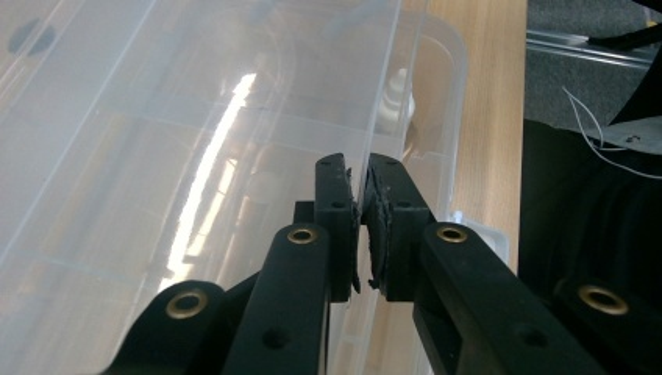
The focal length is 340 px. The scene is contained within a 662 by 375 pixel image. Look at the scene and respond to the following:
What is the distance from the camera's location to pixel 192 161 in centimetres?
24.2

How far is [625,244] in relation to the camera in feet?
0.827

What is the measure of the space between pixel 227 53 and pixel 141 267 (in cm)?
16.3

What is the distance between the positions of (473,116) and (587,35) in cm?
117.8

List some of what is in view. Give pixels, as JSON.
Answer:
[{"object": "thin clear inner tray wall", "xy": [391, 100]}]

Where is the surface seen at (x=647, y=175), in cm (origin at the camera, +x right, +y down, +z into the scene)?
(26.2, -1.0, 27.9)

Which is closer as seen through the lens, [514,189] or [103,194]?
[103,194]

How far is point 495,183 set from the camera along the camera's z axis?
0.283 metres

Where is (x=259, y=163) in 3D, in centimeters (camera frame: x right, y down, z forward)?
(-5.1, -1.7, 24.3)

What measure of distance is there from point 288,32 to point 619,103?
46.88 inches

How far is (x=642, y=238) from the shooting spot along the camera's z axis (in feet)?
0.811

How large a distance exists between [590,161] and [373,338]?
28.7 centimetres

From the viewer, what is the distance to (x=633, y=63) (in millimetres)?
1070

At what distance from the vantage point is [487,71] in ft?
1.068

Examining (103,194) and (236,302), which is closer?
(236,302)

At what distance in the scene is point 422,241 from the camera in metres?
0.076

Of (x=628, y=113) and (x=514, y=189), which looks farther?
(x=628, y=113)

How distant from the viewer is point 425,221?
0.275ft
